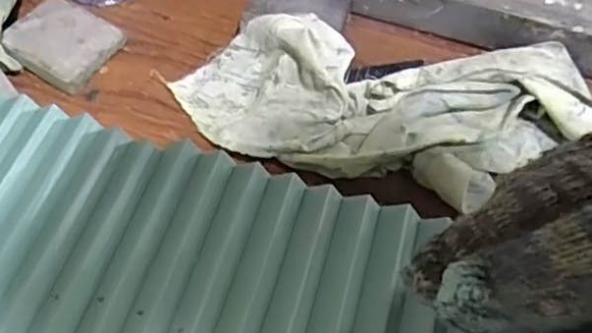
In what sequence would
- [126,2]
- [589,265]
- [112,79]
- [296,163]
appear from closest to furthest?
[589,265], [296,163], [112,79], [126,2]

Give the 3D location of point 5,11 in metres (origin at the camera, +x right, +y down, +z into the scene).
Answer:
(-0.200, -0.107, 0.421)

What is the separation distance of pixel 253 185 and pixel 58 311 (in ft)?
0.282

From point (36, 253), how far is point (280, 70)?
22.3cm

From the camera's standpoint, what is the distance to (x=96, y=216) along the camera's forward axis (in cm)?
23.9

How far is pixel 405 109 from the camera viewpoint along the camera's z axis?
0.386 m

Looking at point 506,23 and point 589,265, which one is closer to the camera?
point 589,265

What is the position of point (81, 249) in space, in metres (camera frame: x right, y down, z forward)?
(-0.079, 0.031, 0.231)

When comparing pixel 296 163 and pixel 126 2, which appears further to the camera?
pixel 126 2

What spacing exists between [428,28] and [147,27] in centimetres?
20.7

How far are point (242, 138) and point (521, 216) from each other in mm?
243

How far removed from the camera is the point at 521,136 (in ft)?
1.341

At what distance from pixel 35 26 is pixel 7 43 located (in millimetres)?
23

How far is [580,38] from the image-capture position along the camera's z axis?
0.433m

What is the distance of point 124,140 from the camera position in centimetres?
26.0

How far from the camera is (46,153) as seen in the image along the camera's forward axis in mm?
253

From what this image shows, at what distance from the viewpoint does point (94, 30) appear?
43.6 cm

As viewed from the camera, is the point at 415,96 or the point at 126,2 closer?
the point at 415,96

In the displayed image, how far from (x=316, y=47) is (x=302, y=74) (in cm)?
1.9

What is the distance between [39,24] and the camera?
1.403 feet

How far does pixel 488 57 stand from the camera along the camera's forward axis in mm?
429

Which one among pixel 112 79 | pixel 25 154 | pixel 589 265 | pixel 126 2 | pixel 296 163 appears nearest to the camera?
pixel 589 265

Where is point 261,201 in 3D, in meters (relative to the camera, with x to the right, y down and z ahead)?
(-0.014, 0.014, 0.249)
